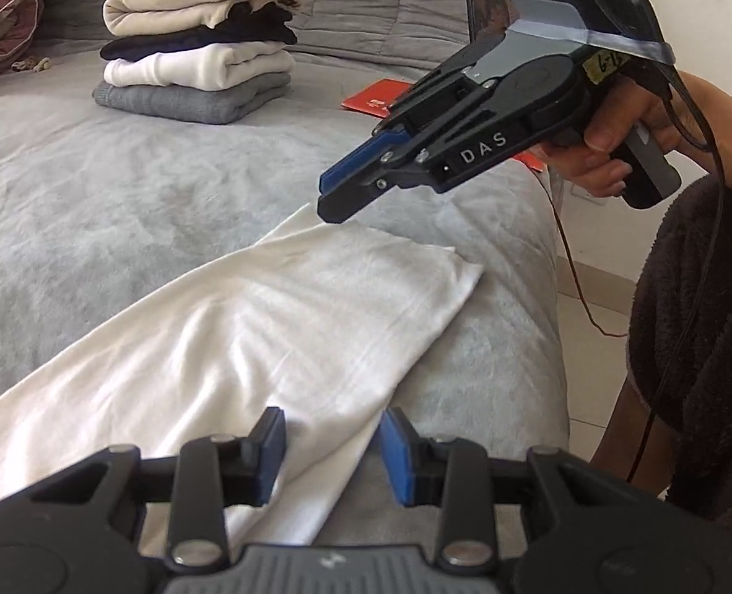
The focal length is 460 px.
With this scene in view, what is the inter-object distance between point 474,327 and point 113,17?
0.52 metres

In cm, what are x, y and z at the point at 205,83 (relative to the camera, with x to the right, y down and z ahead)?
(-15.9, -21.9, 41.7)

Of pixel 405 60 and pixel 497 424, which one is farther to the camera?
pixel 405 60

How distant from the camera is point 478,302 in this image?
24.3cm

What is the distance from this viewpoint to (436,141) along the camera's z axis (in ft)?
0.64

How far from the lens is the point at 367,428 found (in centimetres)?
17.0

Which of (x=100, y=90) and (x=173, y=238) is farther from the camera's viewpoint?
(x=100, y=90)

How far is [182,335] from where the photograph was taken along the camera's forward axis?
19.1cm

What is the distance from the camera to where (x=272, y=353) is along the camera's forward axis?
19.2cm

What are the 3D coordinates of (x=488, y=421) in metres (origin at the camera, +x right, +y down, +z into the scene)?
(0.051, 0.051, 0.183)

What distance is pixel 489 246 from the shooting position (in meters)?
0.29

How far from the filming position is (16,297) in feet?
0.64

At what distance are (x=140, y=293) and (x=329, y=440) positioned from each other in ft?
0.40

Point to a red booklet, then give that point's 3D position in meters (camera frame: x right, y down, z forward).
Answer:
[373,98], at (0.012, -0.244, 0.533)

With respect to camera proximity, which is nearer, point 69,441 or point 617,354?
point 69,441

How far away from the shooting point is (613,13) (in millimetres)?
147

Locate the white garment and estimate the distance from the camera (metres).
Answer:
(237, 342), 0.193 metres

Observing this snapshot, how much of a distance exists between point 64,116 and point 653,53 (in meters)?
0.56

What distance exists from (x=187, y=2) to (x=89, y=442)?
436 mm
